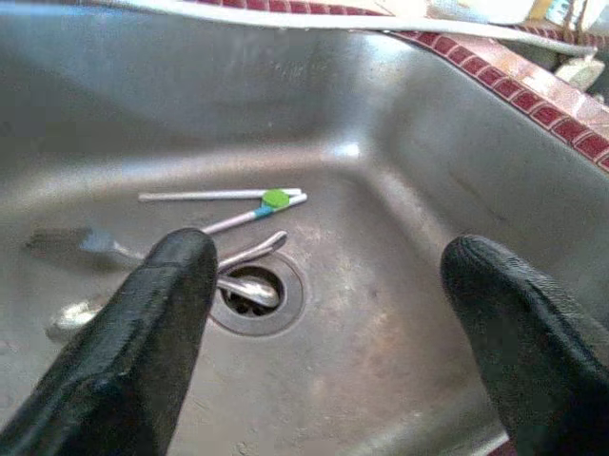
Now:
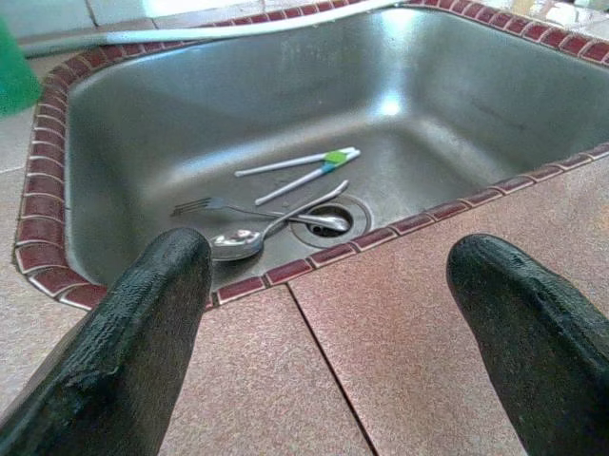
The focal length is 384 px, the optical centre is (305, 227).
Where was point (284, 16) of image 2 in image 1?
[244, 5]
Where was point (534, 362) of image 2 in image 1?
on the gripper
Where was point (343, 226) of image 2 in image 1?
[270, 300]
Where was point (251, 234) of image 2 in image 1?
hidden
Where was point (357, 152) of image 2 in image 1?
[303, 196]
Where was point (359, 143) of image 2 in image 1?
[307, 185]
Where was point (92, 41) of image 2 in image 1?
out of view
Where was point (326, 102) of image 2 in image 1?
[277, 125]
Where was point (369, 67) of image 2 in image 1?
[337, 96]
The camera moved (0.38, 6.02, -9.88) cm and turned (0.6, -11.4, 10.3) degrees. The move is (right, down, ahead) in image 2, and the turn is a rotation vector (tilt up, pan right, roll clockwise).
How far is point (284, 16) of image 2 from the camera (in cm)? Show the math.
Same point in image 1: (244, 5)
Lens distortion: small
Corrected for the turn = (244, 5) rotated by (-0.6, 11.4, -10.3) degrees = (283, 22)
Shift in y = 22 - 16 = 6 px, too small to triangulate
Depth by eye ~ 40.7 cm
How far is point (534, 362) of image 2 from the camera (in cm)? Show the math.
Same point in image 1: it moves with the camera, so can't triangulate
Depth by eye ~ 7.0 cm
